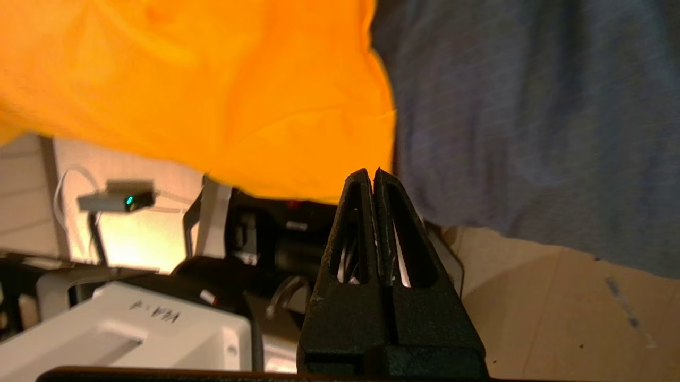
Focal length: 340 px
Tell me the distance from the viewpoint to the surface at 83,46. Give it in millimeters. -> 256 mm
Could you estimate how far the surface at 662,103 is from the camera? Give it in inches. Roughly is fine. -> 6 in
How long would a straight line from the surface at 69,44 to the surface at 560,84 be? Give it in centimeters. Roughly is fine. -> 34 cm
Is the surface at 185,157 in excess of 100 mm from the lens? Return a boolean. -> True
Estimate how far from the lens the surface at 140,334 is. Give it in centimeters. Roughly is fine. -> 32 cm
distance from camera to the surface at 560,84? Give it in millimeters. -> 157 mm
